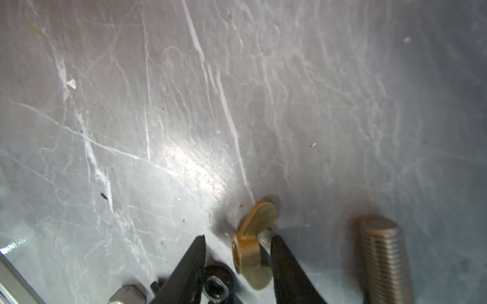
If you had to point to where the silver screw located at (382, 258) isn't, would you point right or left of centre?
left
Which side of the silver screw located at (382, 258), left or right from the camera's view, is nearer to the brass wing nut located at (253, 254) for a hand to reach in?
left
